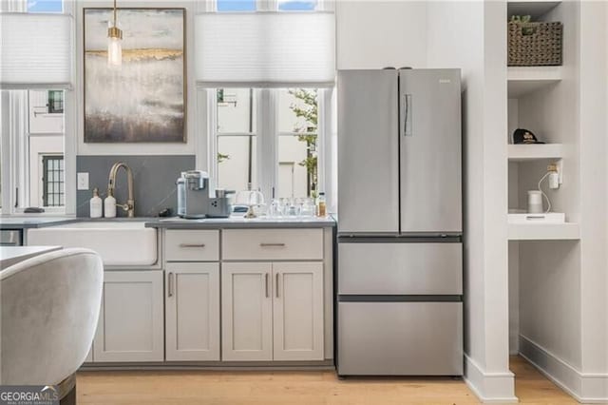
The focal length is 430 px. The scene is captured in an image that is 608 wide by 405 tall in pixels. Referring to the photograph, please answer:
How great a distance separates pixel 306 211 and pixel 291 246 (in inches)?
22.5

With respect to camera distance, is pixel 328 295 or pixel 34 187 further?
pixel 34 187

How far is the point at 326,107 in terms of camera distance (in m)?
3.26

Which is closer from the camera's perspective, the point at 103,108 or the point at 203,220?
the point at 203,220

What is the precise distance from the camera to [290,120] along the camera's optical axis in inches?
130

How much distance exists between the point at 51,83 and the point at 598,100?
3.51 metres

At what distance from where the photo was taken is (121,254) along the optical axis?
2.54m

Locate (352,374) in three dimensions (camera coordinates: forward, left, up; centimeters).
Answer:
(247, -28, -99)

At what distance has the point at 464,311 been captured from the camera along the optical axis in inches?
99.0

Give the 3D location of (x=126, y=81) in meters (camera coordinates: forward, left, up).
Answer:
(3.17, 1.31, 0.90)

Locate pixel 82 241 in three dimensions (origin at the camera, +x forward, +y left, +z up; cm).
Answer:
(254, 132, -23)

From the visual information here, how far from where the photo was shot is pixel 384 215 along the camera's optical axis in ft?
8.02

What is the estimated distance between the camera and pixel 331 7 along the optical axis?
10.5 feet

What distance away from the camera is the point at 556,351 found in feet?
8.01

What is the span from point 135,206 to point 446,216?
220 centimetres

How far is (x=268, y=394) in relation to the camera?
2.32m

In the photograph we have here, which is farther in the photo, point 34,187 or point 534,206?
point 34,187

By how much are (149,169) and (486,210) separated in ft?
7.68

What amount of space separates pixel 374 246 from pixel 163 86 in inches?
77.4

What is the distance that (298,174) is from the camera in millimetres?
3303

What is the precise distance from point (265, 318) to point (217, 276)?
387 mm
